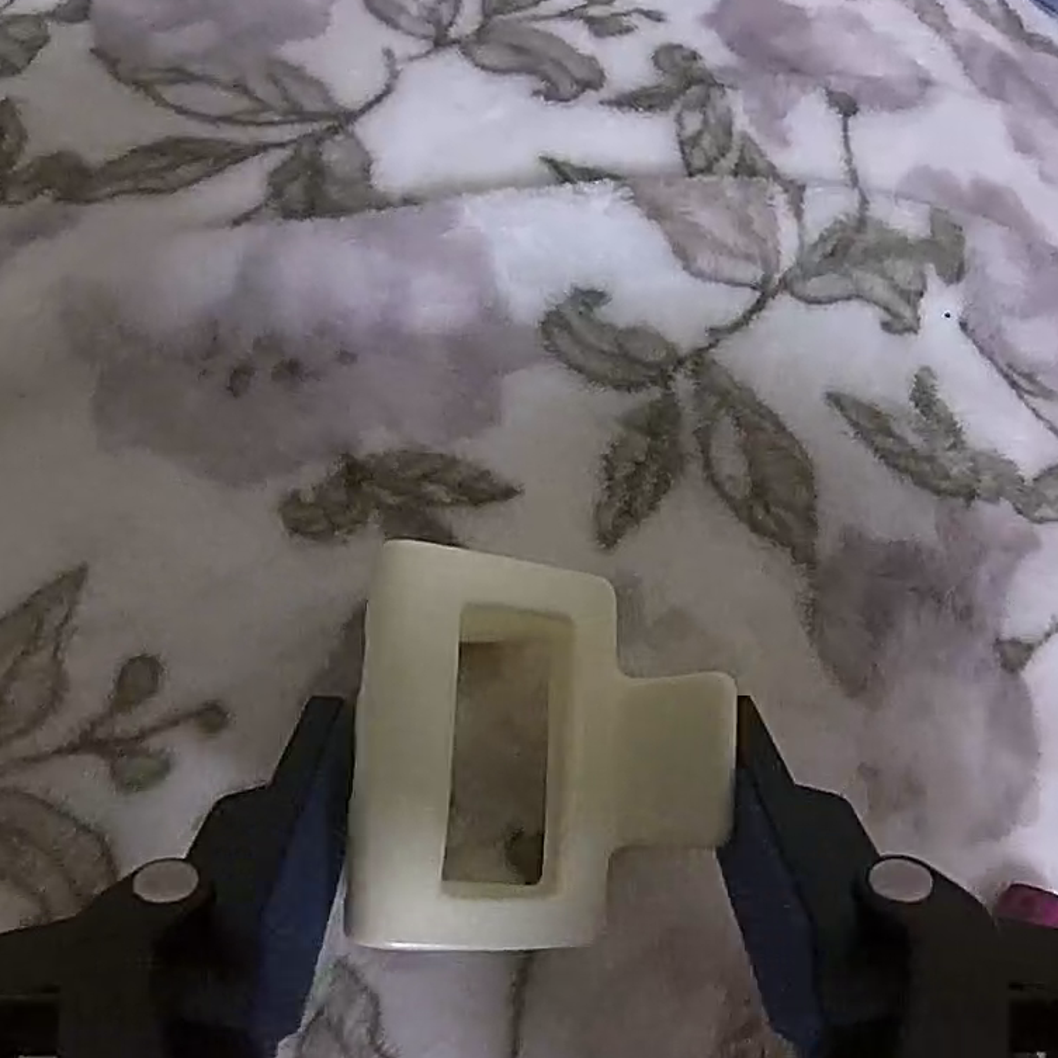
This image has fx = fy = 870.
### Can I get the width of the cream plastic block at (638,752)? Use cm.
I'd estimate 4.6 centimetres.

### Which has the lower depth value, the floral blanket at (52,181) or the cream plastic block at (638,752)?
The cream plastic block is nearer.

